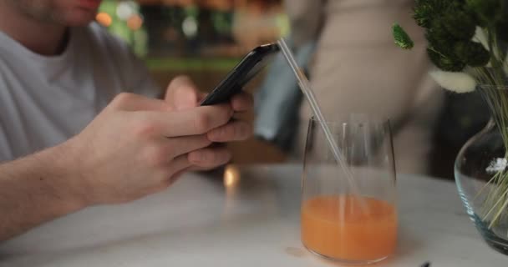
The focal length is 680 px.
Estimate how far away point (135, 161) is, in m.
0.573
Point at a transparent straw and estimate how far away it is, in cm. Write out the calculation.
Location: (321, 118)
Edge pixels: (281, 38), (366, 210)
Apparent span = sqrt((366 - 281)^2 + (210 - 38)^2) = 192 px
Real span: about 15.5 cm
Depth = focal length * real span / apparent span = 680 * 15.5 / 192 = 54.9 cm
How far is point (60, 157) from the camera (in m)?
0.588
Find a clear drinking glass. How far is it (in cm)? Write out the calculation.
Location: (351, 196)
Edge pixels: (349, 263), (351, 114)
Apparent span = sqrt((351 - 349)^2 + (263 - 114)^2) = 149 px
Real span: about 11.8 cm
Depth = focal length * real span / apparent span = 680 * 11.8 / 149 = 53.9 cm
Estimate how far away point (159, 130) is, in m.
0.554
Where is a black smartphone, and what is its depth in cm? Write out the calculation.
Location: (241, 74)
Edge pixels: (201, 105), (276, 43)
Apparent span = sqrt((276 - 201)^2 + (105 - 43)^2) = 97 px
Real span: about 7.6 cm
Depth = focal length * real span / apparent span = 680 * 7.6 / 97 = 53.3 cm
